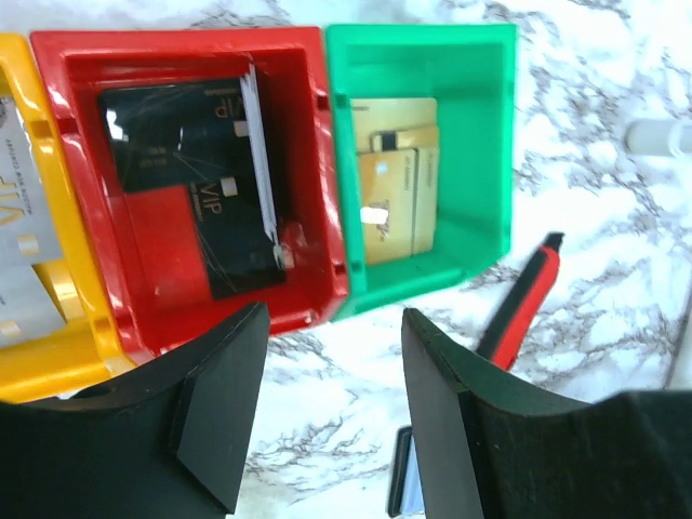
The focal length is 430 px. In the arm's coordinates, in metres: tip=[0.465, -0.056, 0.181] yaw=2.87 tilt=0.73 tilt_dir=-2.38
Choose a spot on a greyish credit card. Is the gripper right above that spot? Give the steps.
Greyish credit card: at (29, 316)
Going straight down, the gripper lands at: (242, 237)
Error right in the image ≈ -0.126 m
Error up in the image ≈ -0.036 m
Image right, in the arm's axes = (cos(yaw), sin(yaw)) = (cos(2.87), sin(2.87)) = (-0.963, 0.268)
Image up, in the arm's axes = (-sin(yaw), cos(yaw)) = (-0.268, -0.963)
Move = error right × image right + error up × image up = -0.126 × (-0.963, 0.268) + (-0.036) × (-0.268, -0.963) = (0.131, 0.001) m
New position = tip + move = (0.465, -0.056) + (0.131, 0.001) = (0.596, -0.055) m
Distance to move = √(0.131² + 0.001²) = 0.131 m
Lined up (within 0.02 m)? 0.131 ≥ 0.02, so no
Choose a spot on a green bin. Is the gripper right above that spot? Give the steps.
Green bin: at (460, 65)
Going straight down, the gripper lands at: (242, 237)
Error right in the image ≈ 0.140 m
Error up in the image ≈ 0.112 m
Image right, in the arm's axes = (cos(yaw), sin(yaw)) = (cos(2.87), sin(2.87)) = (-0.963, 0.268)
Image up, in the arm's axes = (-sin(yaw), cos(yaw)) = (-0.268, -0.963)
Move = error right × image right + error up × image up = 0.140 × (-0.963, 0.268) + 0.112 × (-0.268, -0.963) = (-0.165, -0.070) m
New position = tip + move = (0.465, -0.056) + (-0.165, -0.070) = (0.300, -0.126) m
Distance to move = √((-0.165)² + (-0.070)²) = 0.179 m
Lined up (within 0.02 m)? 0.179 ≥ 0.02, so no
